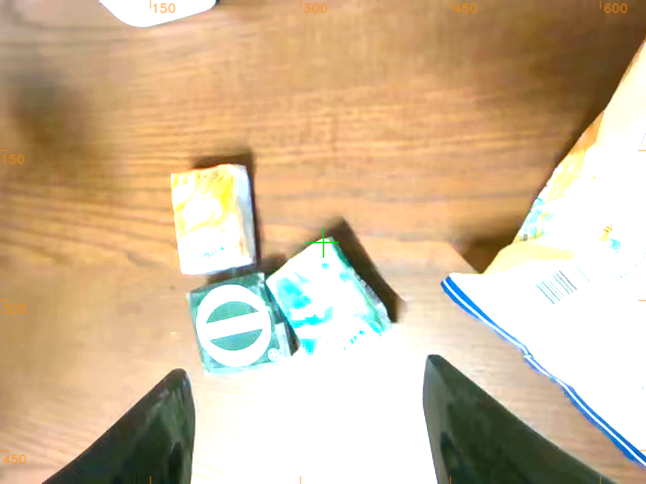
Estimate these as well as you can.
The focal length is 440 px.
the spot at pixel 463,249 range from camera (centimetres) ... 28.3
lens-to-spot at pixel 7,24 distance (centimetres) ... 40.3
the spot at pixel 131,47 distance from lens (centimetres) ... 36.0
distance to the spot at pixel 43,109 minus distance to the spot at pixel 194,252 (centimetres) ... 8.2
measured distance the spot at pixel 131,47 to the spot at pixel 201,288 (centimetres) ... 21.9
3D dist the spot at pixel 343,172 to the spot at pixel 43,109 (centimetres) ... 29.5
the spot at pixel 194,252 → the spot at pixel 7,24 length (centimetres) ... 32.4
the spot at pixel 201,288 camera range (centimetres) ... 31.1
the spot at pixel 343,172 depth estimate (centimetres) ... 30.6
